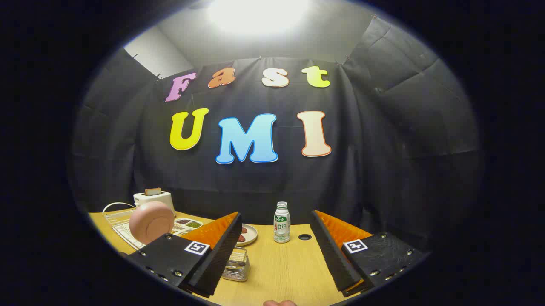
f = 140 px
Does the white bottle at 282,222 sit beyond the 30 inches mark from the camera? (Y/N)
Answer:
N.
The divided tray at 188,223 is how far from the camera in inches?
Answer:
20.0
Less than 10 inches between the lens and point 200,219? (Y/N)
Answer:
N.
How far off is point 266,111 from whoever took this picture in inches?
Answer:
29.8
How much farther off is point 279,61 than point 221,226 in inches?
Answer:
28.8
